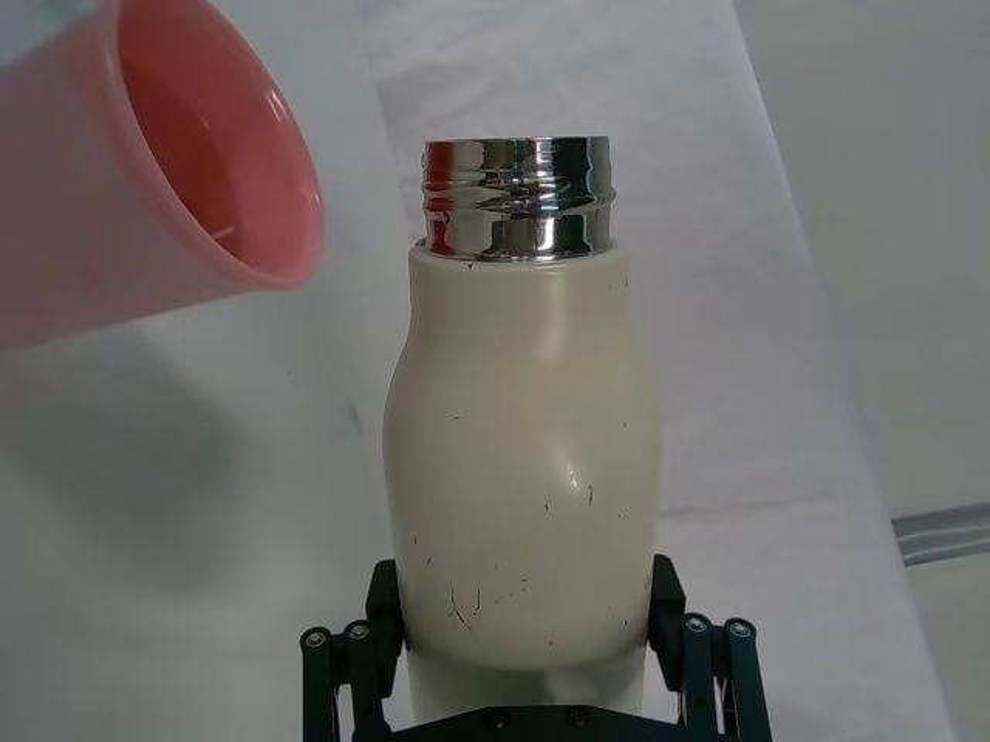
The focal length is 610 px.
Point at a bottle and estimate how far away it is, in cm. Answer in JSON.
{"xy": [523, 418], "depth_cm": 12.1}
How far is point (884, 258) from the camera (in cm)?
69.5
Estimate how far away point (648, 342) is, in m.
0.51
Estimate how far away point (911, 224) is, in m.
0.69
